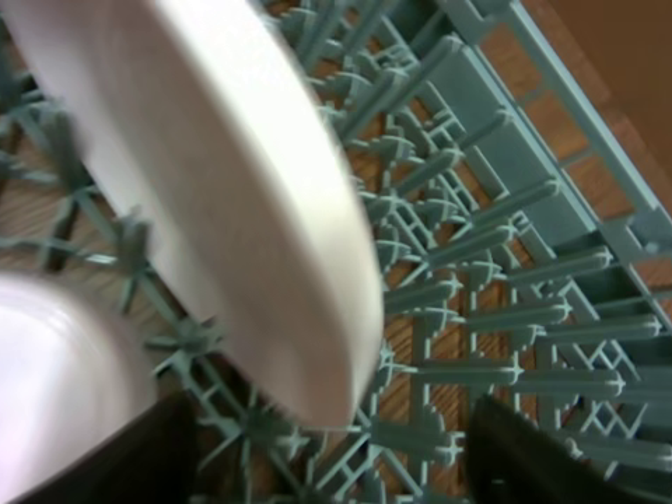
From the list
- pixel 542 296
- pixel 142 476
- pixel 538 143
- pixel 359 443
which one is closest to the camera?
pixel 142 476

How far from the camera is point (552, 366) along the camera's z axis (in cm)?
33.1

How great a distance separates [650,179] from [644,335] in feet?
0.880

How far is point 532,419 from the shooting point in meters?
0.328

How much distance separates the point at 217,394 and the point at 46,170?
149mm

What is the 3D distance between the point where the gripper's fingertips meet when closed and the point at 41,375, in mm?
106

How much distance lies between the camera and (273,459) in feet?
0.788

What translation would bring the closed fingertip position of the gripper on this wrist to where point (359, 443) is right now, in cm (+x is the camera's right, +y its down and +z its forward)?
(1.5, 7.5, 16.4)

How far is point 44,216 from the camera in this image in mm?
231

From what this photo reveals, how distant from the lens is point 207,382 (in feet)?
0.784

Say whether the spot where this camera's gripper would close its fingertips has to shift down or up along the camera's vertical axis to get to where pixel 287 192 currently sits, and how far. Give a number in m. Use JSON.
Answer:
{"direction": "up", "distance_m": 0.045}

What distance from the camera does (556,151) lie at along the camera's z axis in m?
0.332

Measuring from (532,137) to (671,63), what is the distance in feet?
0.773

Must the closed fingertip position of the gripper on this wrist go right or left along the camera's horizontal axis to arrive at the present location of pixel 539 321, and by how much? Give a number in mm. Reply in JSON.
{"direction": "right", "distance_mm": 120}

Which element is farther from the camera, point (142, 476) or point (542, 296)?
point (542, 296)

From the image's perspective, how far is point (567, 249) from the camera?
1.155 ft

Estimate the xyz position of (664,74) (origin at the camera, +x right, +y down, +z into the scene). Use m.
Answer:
(0.321, -0.173, 0.444)

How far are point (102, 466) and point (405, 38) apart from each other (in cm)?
36.6

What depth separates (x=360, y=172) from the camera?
1.057 ft

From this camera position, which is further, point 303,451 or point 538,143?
point 538,143

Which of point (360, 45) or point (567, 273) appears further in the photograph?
point (360, 45)

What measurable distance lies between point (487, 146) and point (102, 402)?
1.016ft

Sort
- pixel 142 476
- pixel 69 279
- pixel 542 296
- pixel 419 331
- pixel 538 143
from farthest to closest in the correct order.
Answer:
pixel 542 296, pixel 538 143, pixel 419 331, pixel 69 279, pixel 142 476

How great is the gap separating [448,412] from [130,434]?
0.867ft

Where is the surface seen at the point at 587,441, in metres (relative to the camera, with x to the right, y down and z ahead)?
(0.165, 0.125, 0.298)

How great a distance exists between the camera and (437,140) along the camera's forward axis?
355mm

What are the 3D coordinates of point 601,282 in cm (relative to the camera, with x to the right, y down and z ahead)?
(20.3, 2.3, 34.9)
